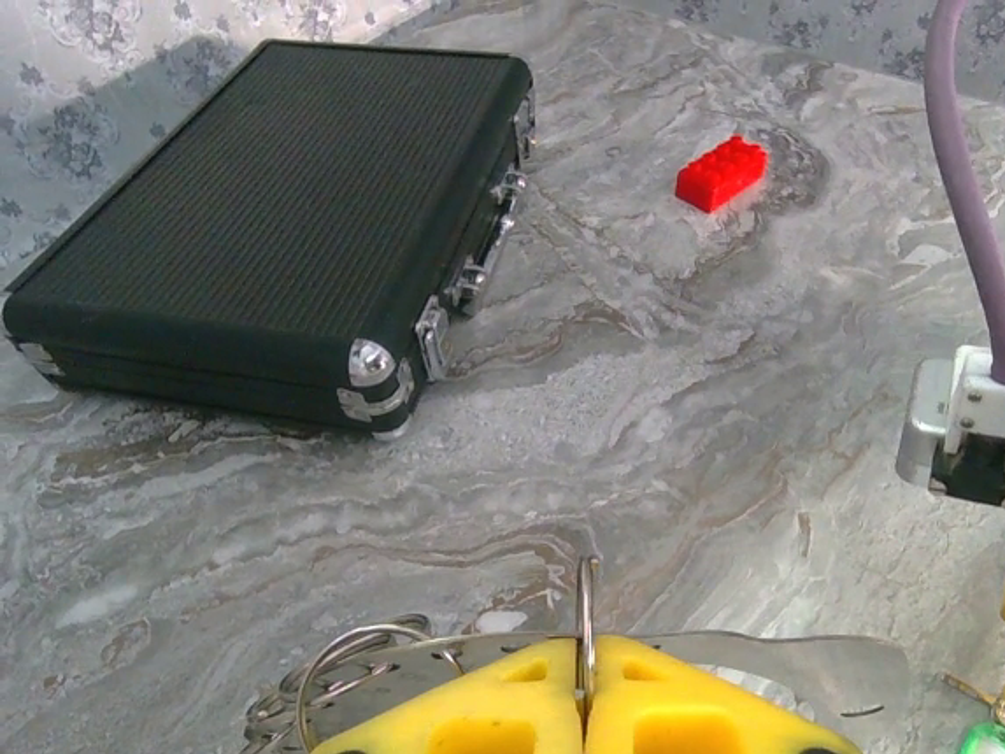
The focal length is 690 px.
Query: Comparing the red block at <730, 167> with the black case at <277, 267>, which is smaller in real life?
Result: red block
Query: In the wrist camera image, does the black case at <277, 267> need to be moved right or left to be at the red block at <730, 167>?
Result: right
